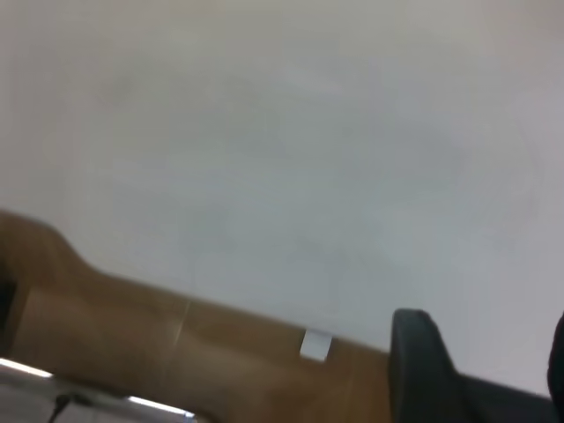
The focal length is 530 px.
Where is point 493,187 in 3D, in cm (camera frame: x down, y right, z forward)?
(-2.4, 17.6, 44.2)

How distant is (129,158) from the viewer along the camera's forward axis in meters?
0.429

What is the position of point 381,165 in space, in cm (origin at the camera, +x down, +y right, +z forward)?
(-4.2, 8.5, 44.0)

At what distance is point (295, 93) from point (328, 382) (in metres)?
0.937

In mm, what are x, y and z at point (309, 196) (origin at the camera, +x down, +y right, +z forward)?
(-16, 26, 430)

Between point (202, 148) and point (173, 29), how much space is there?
0.110m

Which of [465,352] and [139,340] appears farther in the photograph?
[139,340]

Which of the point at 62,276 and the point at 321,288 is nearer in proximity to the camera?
the point at 321,288

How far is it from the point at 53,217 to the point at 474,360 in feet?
1.108

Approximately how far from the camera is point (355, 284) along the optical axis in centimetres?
41.5

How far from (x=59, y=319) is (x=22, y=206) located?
0.922 m

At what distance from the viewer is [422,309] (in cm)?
41.4

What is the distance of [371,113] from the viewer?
0.451 metres

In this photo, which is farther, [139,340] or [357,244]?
[139,340]

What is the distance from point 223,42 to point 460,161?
223mm

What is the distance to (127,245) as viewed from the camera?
41.2 cm

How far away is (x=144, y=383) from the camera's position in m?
1.228

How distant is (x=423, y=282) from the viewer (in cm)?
41.9

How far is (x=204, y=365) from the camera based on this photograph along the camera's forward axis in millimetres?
1239

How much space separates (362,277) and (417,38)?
0.217 m

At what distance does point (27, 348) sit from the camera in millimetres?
1233
